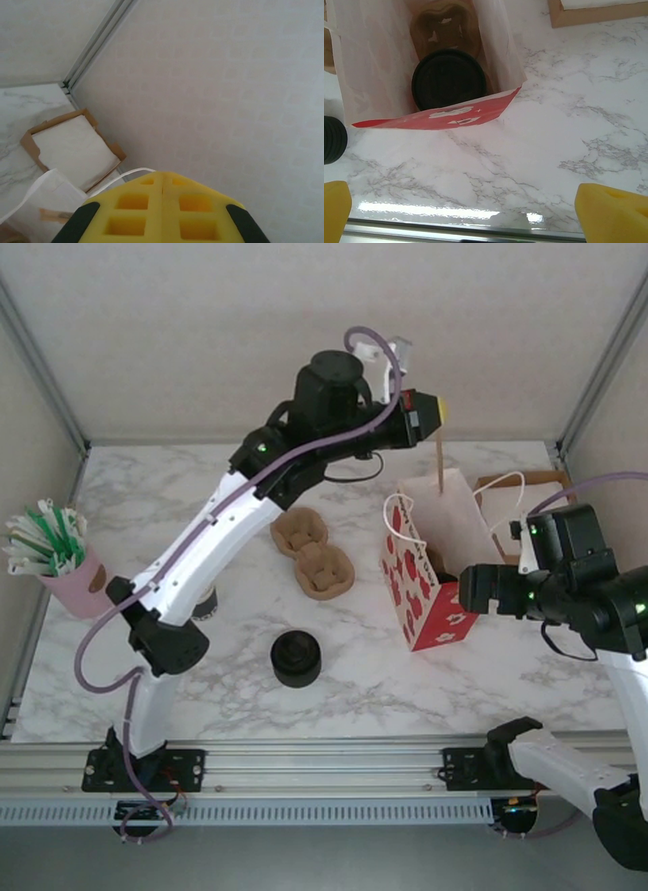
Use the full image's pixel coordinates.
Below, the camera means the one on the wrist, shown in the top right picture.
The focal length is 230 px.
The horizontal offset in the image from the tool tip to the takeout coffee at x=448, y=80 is 1.7 centimeters to the left.
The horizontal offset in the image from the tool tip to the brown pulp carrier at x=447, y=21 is 2.8 centimeters to the left.
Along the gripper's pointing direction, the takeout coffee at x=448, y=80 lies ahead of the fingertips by 18.2 centimeters.
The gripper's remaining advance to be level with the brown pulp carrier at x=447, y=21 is 33.8 centimeters.
